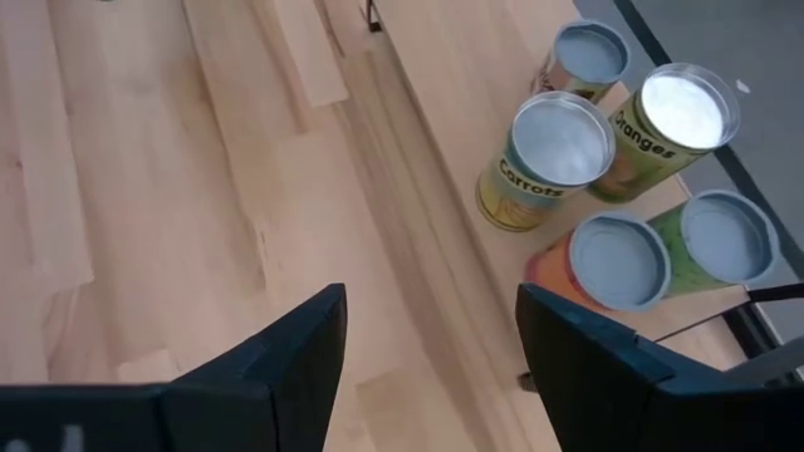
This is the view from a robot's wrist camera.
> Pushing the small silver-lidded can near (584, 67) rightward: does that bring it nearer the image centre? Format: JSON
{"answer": "no"}
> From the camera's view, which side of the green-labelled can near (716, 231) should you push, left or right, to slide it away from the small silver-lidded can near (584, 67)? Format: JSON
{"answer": "left"}
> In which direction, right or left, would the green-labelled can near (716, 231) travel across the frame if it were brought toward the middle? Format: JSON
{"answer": "left"}
